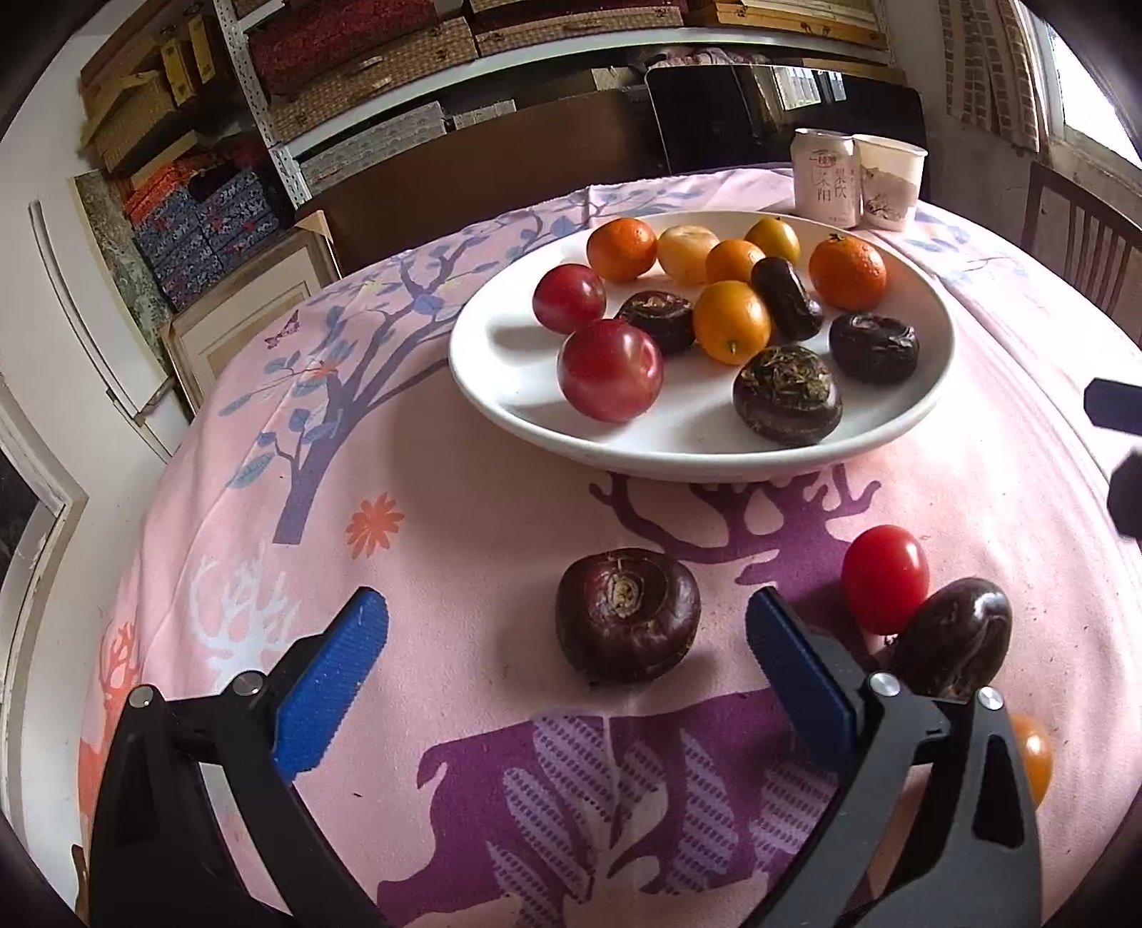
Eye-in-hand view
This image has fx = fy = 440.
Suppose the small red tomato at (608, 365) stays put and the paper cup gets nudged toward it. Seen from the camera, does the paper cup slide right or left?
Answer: left
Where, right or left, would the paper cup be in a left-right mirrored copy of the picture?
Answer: left
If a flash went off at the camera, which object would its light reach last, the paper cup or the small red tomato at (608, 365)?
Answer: the paper cup
